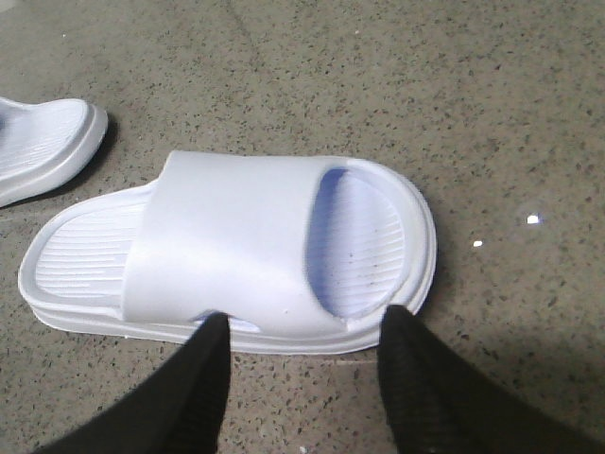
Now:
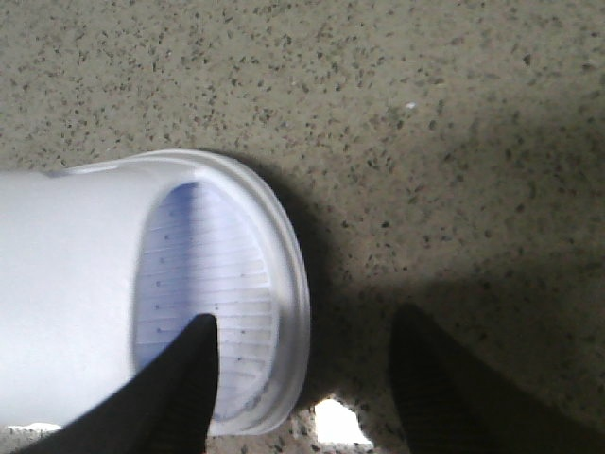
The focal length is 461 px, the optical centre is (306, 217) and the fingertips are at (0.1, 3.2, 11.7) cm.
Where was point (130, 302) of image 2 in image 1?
[303, 240]
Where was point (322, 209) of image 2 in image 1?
[434, 202]
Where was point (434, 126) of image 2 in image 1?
[522, 150]
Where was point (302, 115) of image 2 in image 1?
[420, 144]
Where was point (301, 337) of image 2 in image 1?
[428, 257]
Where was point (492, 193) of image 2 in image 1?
[566, 191]
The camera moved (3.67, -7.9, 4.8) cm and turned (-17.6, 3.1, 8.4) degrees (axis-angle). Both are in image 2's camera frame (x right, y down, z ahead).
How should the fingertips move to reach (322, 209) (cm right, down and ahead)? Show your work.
Match in image 1: (434, 202)
Lens distortion: small
With the camera's turn undone = (434, 202) rotated by (17.6, -3.1, -8.4) degrees = (400, 38)
Disparity in y = 38 - 209 = -171 px
Pixels from centre = 38 - 217 = -179 px
Depth = (focal length * move down - pixels from centre * move ahead) / disparity = (461 * (-7.9) - (-179) * 4.8) / (-171) = (-3641.9 - (-859.2)) / (-171) = -2782.7 / (-171) = 16.3 cm
Right of the camera = (x - centre x) * depth / focal length = (322 - 306) * 16.3 / 461 = 0.6 cm
Down from the camera = (y - centre y) * depth / focal length = (209 - 217) * 16.3 / 461 = -0.3 cm
Offset = (right, down, depth) - fingertips = (0.6, -0.3, 16.3) - (0.1, 3.2, 11.7) = (0.5, -3.5, 4.6) cm
Between the fingers? no
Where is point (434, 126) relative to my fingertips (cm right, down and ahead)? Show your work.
Match in image 1: (522, 150)
Lens distortion: small
With the camera's turn undone = (522, 150) rotated by (17.6, -3.1, -8.4) degrees = (490, -36)
Disparity in y = -36 - 126 = -162 px
Pixels from centre = -36 - 217 = -253 px
Depth = (focal length * move down - pixels from centre * move ahead) / disparity = (461 * (-7.9) - (-253) * 4.8) / (-162) = (-3641.9 - (-1214.4)) / (-162) = -2427.5 / (-162) = 15.0 cm
Right of the camera = (x - centre x) * depth / focal length = (434 - 306) * 15.0 / 461 = 4.2 cm
Down from the camera = (y - centre y) * depth / focal length = (126 - 217) * 15.0 / 461 = -3.0 cm
Offset = (right, down, depth) - fingertips = (4.2, -3.0, 15.0) - (0.1, 3.2, 11.7) = (4.1, -6.2, 3.3) cm
Between the fingers? no
